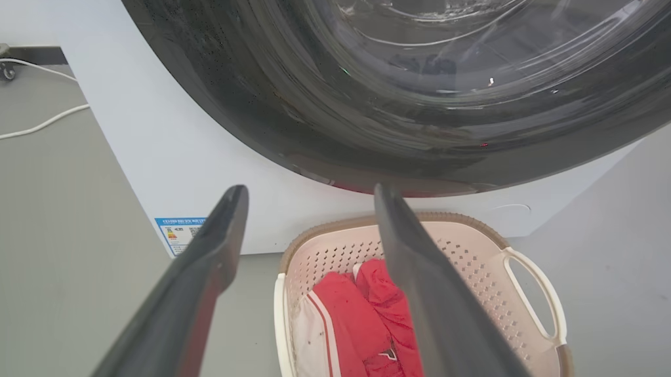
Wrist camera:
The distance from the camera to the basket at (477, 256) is 474 mm.
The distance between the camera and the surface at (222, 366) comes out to 429 mm.
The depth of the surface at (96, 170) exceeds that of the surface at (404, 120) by 328 mm.
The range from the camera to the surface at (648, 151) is 867 mm.
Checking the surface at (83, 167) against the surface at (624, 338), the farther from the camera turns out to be the surface at (83, 167).
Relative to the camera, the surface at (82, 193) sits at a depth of 583 mm.
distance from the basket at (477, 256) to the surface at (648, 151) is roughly 774 mm
